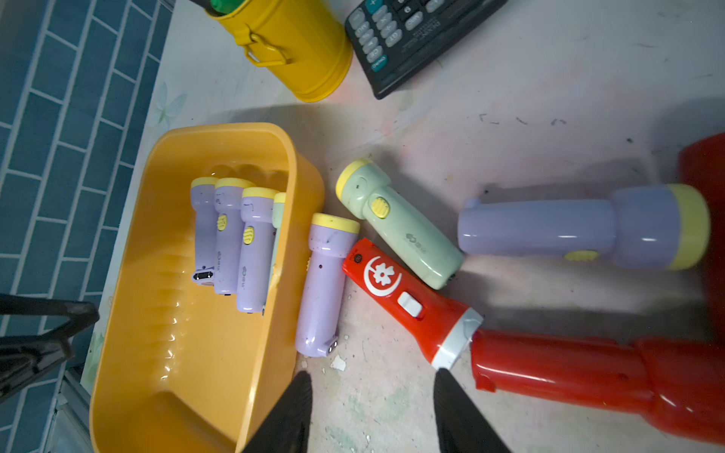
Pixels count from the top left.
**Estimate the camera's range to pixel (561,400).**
15.6 cm

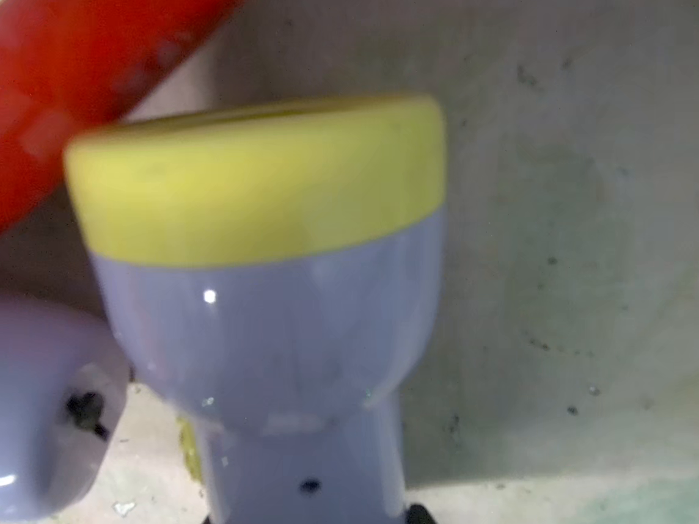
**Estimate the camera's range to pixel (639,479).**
10.2 cm

